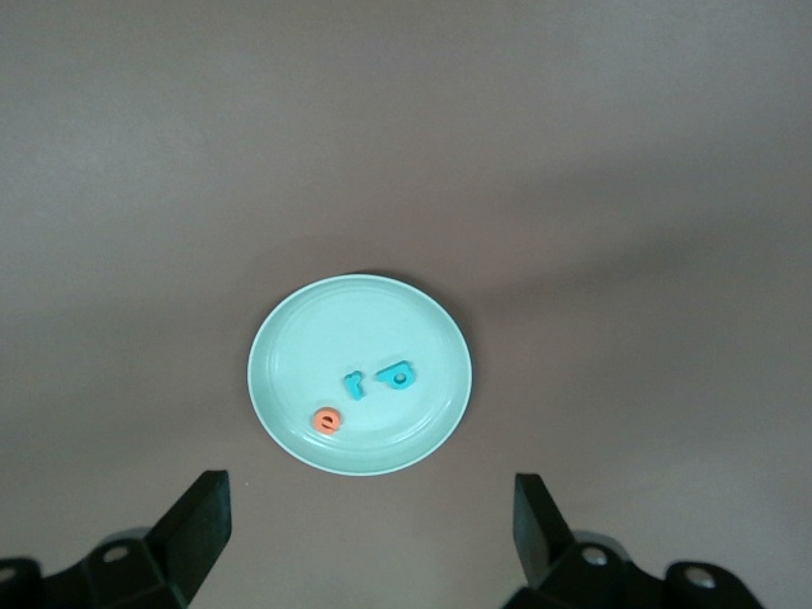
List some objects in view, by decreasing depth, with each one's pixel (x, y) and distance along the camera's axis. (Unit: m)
blue plastic letter: [400, 376]; 0.460 m
blue plastic letter: [352, 381]; 0.451 m
turquoise plate: [354, 374]; 0.450 m

